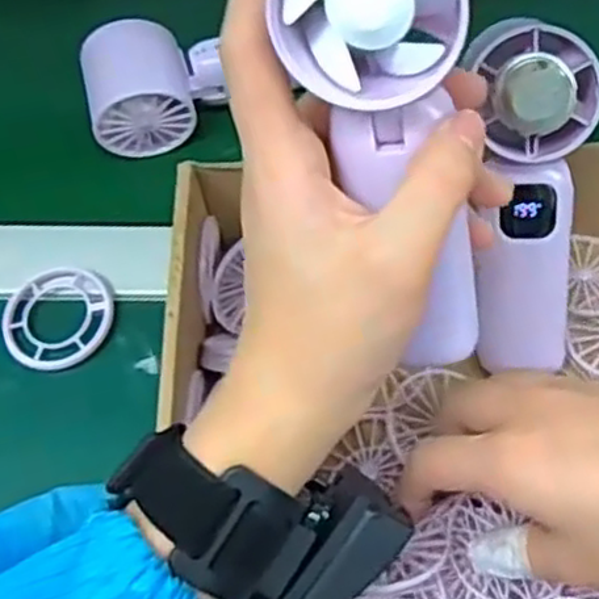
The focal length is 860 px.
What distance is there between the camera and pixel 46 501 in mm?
303

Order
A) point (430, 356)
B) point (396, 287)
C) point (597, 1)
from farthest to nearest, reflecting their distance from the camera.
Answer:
point (597, 1)
point (430, 356)
point (396, 287)

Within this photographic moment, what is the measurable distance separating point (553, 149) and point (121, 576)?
8.73 inches

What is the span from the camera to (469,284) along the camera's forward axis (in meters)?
0.291

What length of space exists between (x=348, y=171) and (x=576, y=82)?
0.121 meters

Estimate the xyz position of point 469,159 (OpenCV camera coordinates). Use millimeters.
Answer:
(49, -40, 242)

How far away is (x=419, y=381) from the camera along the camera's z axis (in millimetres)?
400

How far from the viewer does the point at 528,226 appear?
0.364 m

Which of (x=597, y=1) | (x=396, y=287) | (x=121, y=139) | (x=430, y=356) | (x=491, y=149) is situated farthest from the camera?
(x=597, y=1)

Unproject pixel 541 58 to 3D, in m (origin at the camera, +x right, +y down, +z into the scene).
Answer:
(0.095, -0.094, 0.323)

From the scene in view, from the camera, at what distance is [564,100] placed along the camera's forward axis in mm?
329

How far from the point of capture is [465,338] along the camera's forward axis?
11.76 inches

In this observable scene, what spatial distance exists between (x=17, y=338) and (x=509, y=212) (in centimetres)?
24.7

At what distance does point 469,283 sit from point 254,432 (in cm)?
8.9

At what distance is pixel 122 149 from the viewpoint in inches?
18.87

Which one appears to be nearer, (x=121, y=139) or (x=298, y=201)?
(x=298, y=201)

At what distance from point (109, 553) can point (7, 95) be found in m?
1.119

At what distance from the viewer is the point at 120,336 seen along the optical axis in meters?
0.437

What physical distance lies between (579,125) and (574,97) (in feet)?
0.037

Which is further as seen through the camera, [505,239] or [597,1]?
[597,1]

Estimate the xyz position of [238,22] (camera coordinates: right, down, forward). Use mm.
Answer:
(-17, -77, 236)

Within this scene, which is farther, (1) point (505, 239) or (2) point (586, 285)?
(2) point (586, 285)

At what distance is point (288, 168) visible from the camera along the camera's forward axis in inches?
9.75
